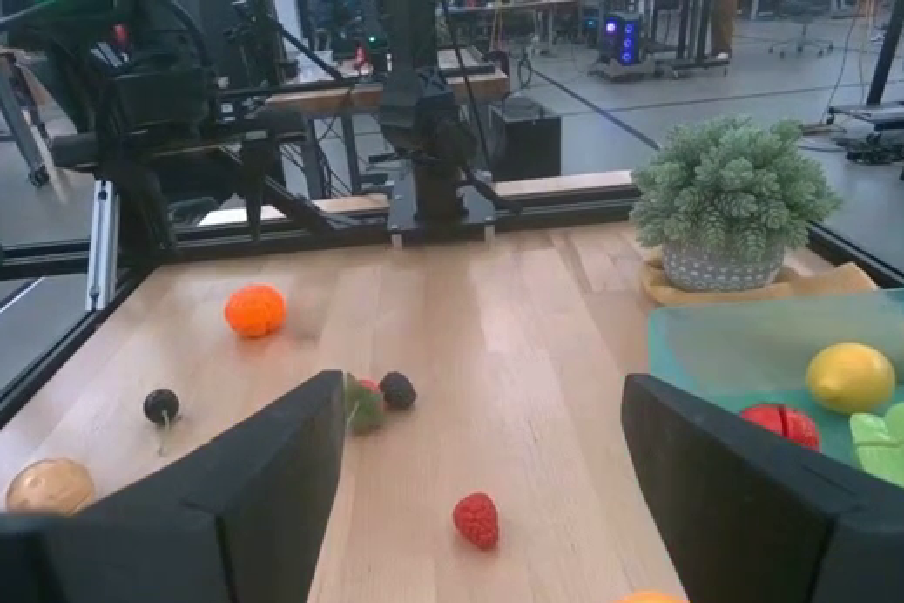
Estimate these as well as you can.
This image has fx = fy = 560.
L/R of the yellow lemon at column 850, row 375 w.r.t. gripper	right
the yellow lemon at column 850, row 375 ahead of fingertips along the tool axis	204 mm
